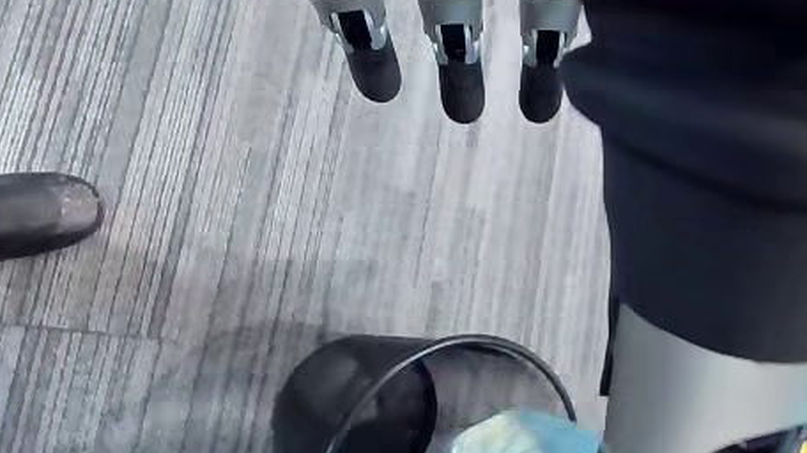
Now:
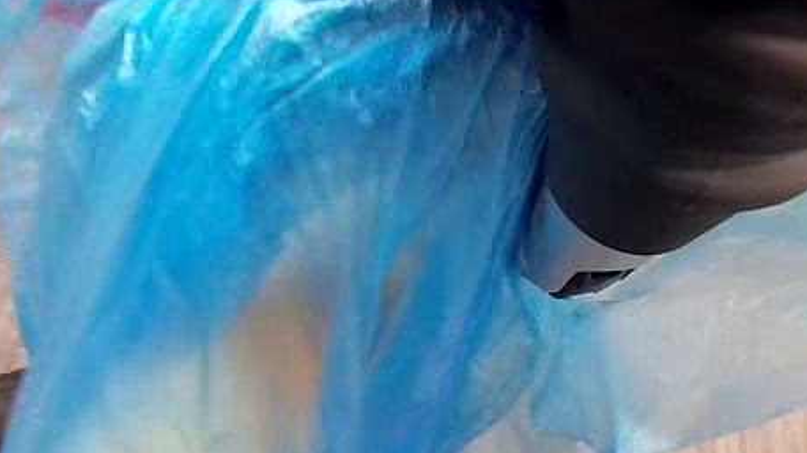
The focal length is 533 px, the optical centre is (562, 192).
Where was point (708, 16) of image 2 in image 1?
on the gripper
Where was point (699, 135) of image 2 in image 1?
on the gripper
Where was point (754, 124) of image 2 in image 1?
on the gripper
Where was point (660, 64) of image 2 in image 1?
on the gripper
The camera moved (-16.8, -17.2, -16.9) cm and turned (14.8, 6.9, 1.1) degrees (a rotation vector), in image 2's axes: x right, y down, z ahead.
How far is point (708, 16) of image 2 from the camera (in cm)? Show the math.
Same point in image 1: it moves with the camera, so can't triangulate
Estimated depth ≈ 5.8 cm
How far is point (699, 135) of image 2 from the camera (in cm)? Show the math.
Same point in image 1: it moves with the camera, so can't triangulate
Estimated depth ≈ 7.2 cm
